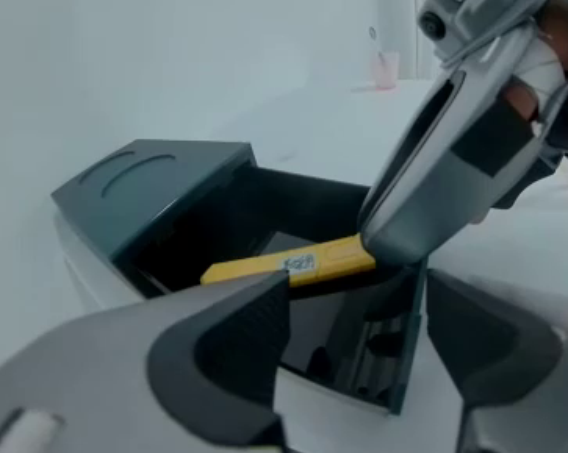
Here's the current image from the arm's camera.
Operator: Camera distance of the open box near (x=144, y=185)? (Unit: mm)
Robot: It's 173 millimeters away.
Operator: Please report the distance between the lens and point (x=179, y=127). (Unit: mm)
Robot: The camera is 407 millimeters from point (x=179, y=127).
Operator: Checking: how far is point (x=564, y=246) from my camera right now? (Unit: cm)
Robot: Roughly 11.0 centimeters from the viewpoint.
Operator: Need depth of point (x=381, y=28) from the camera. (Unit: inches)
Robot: 47.8 inches or so.
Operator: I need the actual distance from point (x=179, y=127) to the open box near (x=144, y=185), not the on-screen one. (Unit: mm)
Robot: roughly 288 millimeters
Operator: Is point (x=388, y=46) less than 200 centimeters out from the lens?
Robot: yes
